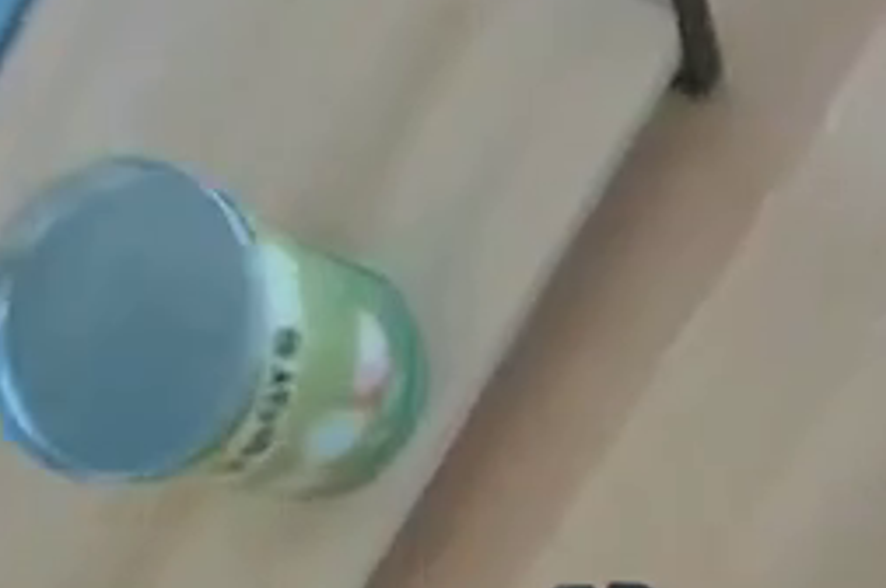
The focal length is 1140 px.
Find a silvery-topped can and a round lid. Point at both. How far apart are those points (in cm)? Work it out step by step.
Silvery-topped can: at (204, 351), depth ≈ 24.2 cm
Round lid: at (117, 288), depth ≈ 24.9 cm
Difference in the image plane ≈ 2.6 cm
Depth difference = 24.9 − 24.2 = 0.7 cm
Straight-line distance = √(difference in the image plane² + depth difference²) = √(2.6² + 0.7²) = 2.7 cm
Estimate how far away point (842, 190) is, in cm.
33.4
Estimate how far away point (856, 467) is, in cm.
32.7
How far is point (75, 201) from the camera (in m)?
0.251
